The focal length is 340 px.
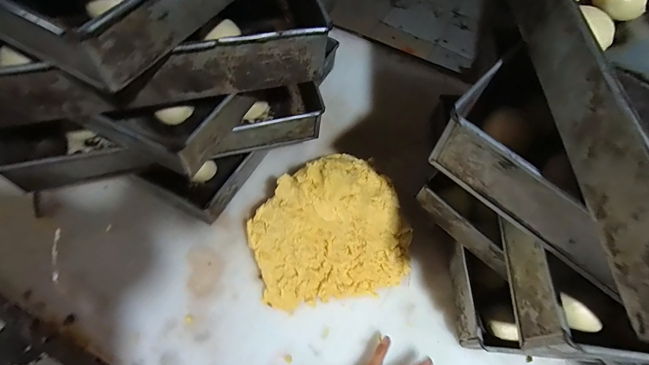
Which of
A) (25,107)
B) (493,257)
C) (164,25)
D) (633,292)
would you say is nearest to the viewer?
(633,292)

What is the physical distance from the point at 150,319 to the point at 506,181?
0.436m

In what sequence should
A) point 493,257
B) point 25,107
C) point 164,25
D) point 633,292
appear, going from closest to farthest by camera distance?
1. point 633,292
2. point 164,25
3. point 25,107
4. point 493,257

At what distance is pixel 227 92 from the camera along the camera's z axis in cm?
37.2

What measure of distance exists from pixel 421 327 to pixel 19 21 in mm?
519

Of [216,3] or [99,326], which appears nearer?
[216,3]

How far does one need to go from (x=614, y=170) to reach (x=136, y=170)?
49.5 centimetres

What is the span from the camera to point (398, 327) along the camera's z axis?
0.446 metres

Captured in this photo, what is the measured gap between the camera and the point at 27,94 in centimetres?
30.4

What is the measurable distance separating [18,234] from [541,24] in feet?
2.162

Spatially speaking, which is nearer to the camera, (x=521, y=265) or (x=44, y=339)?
(x=521, y=265)

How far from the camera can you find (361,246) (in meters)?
0.446

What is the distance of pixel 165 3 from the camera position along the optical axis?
0.269m

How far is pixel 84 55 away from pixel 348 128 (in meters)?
0.424

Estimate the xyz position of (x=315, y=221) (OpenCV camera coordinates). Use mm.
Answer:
(-12, 48, 419)

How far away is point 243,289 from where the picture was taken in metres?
0.451

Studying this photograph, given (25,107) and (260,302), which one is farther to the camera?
(260,302)

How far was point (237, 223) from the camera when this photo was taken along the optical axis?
0.495 meters

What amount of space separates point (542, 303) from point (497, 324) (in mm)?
158

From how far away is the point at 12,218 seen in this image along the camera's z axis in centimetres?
46.2

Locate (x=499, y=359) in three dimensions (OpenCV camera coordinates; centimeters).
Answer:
(22.5, 22.7, 43.4)

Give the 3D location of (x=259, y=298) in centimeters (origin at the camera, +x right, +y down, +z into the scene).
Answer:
(-8.6, 15.2, 44.4)

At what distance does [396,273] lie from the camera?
1.543 feet
